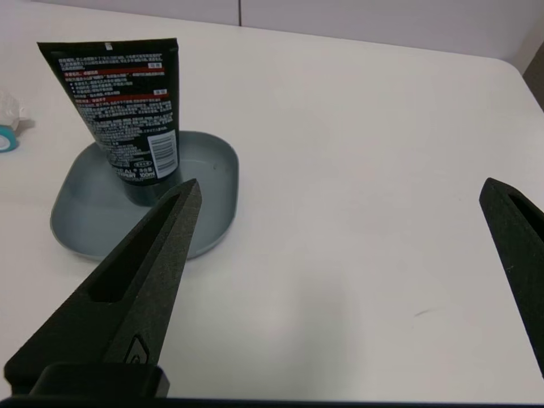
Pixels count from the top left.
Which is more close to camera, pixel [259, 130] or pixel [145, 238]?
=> pixel [145, 238]
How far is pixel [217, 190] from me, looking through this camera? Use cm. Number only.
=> 32
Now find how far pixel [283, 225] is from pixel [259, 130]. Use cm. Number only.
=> 12
